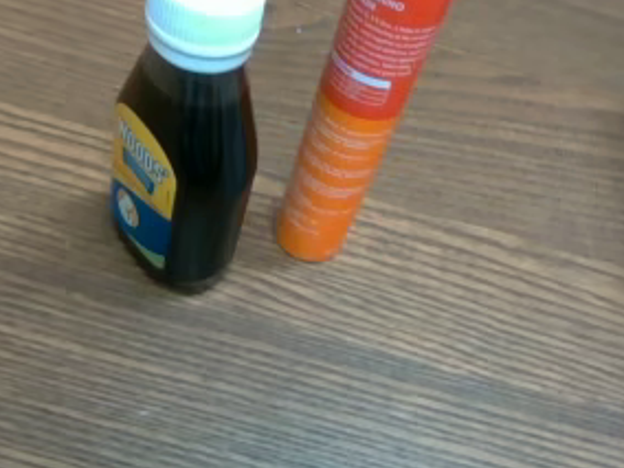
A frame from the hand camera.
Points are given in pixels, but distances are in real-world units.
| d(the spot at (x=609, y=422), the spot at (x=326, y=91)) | 0.157 meters |
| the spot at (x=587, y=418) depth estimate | 0.258 meters |
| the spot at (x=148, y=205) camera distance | 0.222 meters |
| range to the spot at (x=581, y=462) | 0.246 meters |
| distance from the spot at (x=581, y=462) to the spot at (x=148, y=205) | 0.169 meters |
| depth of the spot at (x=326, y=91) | 0.217 meters |
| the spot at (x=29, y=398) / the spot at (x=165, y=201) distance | 0.073 meters |
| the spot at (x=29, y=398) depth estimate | 0.213 meters |
